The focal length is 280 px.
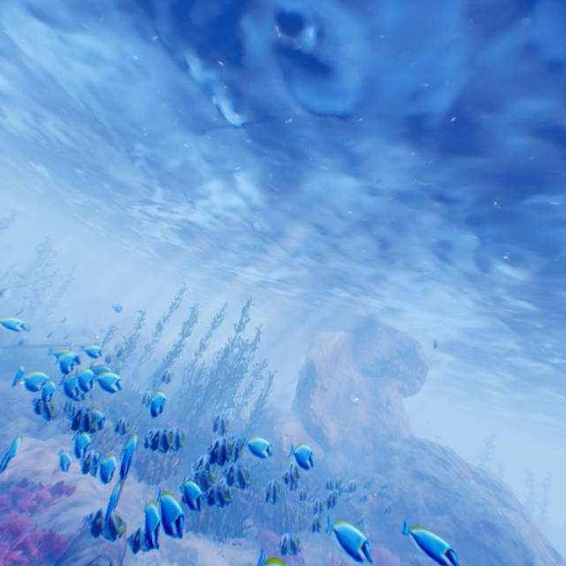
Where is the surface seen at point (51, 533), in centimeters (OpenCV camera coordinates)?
(-541, 585, 662)

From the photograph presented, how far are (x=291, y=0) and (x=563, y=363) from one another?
22799 mm

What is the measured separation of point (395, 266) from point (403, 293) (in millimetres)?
3379

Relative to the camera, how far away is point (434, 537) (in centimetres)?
347

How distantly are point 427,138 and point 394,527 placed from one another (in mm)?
15503

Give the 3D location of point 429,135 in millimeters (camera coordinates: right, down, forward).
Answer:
(3936, -3960, 7645)

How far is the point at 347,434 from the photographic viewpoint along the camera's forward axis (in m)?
19.3

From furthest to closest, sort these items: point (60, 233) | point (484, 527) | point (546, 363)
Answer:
point (60, 233) → point (546, 363) → point (484, 527)

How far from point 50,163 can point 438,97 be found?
2640 centimetres

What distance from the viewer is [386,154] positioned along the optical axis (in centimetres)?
872

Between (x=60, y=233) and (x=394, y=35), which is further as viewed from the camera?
(x=60, y=233)

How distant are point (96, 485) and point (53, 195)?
3199 centimetres

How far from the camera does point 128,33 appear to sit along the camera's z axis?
28.0 feet

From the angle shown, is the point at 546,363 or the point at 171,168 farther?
the point at 546,363

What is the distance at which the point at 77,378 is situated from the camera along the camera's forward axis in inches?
210

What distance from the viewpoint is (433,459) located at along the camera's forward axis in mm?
15638

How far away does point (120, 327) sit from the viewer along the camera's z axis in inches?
1246

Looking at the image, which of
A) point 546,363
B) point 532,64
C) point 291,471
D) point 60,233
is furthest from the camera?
point 60,233

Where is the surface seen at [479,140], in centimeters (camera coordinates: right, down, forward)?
(499, -362, 724)

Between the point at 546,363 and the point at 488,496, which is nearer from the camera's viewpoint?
the point at 488,496

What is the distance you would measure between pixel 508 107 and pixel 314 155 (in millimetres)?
5346

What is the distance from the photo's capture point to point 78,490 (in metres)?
8.50

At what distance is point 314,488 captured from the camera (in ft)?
46.7
